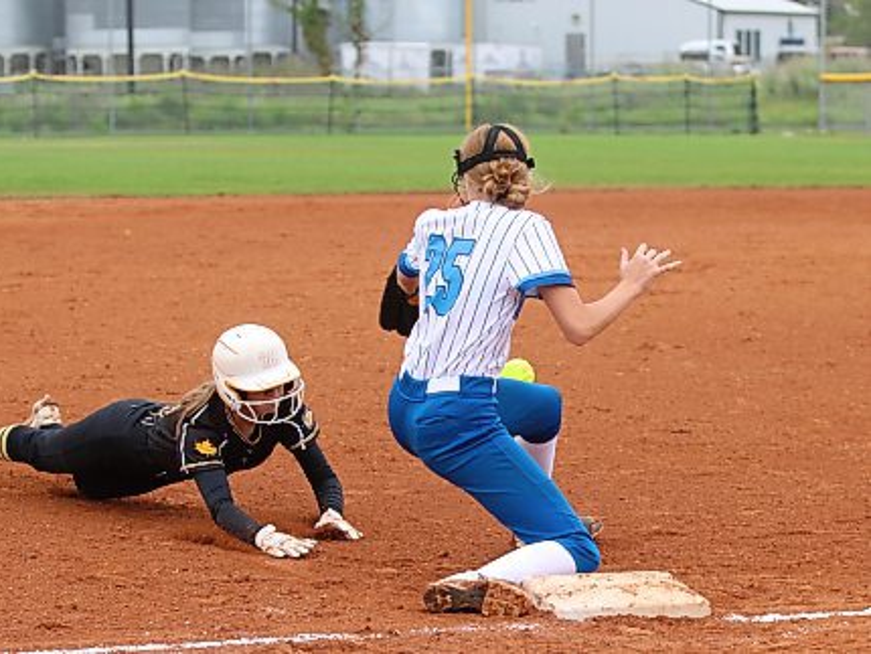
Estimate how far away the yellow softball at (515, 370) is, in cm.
725.4
